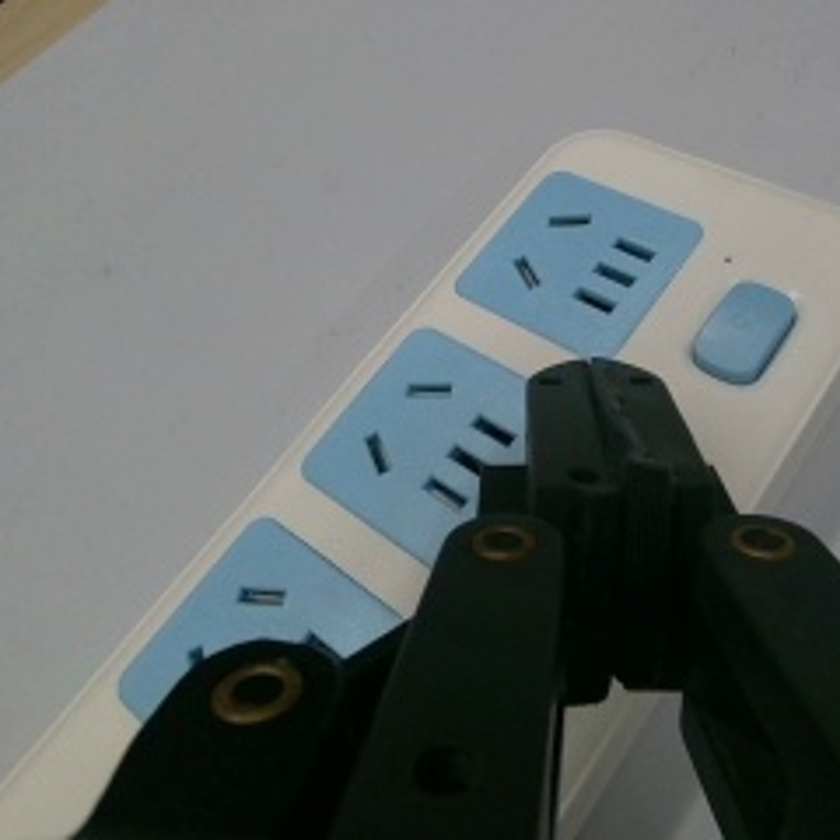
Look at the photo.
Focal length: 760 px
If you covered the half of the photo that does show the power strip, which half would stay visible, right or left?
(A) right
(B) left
B

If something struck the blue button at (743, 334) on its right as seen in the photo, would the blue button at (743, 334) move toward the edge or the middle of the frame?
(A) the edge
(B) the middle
B

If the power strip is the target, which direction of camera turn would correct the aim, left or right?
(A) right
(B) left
A

